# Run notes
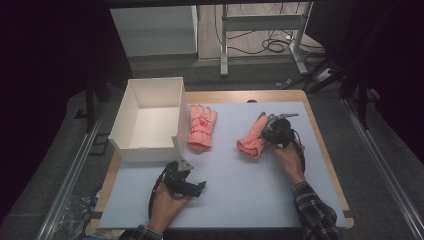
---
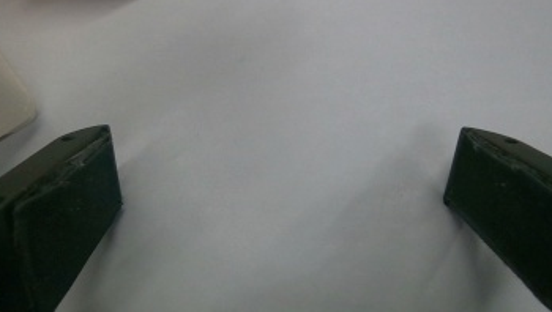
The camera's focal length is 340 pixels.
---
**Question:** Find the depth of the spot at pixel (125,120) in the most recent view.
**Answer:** 10.3 centimetres

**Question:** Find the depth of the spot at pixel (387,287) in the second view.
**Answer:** 9.1 centimetres

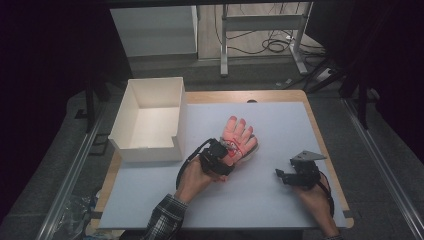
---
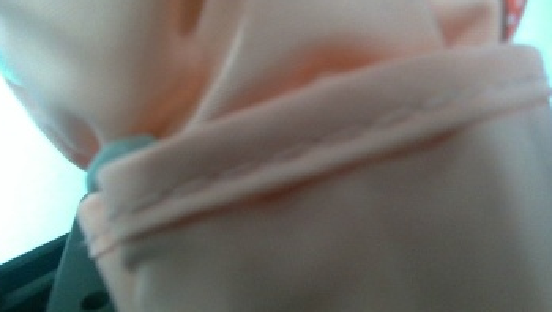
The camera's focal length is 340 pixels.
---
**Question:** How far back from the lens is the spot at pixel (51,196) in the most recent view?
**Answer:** 12.5 centimetres

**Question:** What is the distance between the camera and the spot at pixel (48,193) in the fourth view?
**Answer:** 12.6 centimetres

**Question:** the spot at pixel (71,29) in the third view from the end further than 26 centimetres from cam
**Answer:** no

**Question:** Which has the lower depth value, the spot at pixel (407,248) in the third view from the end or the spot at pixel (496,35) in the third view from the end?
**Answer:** the spot at pixel (407,248) in the third view from the end

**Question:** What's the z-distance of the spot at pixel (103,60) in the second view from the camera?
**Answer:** 11.1 centimetres

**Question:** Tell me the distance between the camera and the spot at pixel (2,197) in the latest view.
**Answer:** 12.4 centimetres

